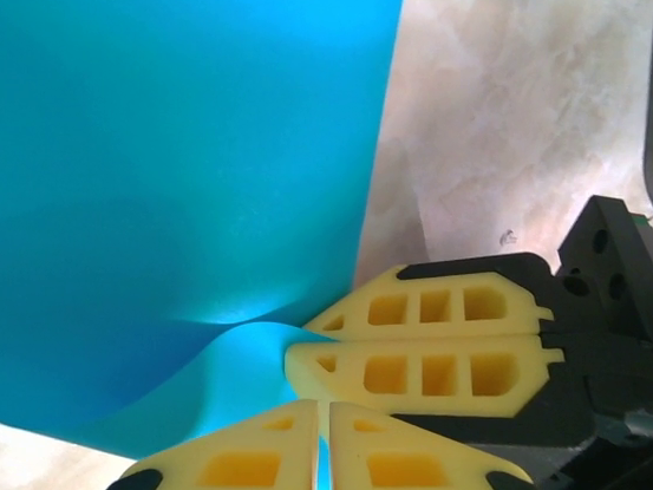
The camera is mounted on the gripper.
Of pixel (390, 312) and pixel (188, 11), the one nearer the lens is pixel (188, 11).
Out of pixel (370, 91) and pixel (645, 33), the one further from the camera is pixel (645, 33).
Pixel (188, 11) and pixel (390, 312) sit about 8 centimeters from each other.
Looking through the camera, pixel (456, 445) is about 7 centimeters away.
The scene depth at pixel (206, 135) is 9 centimeters.
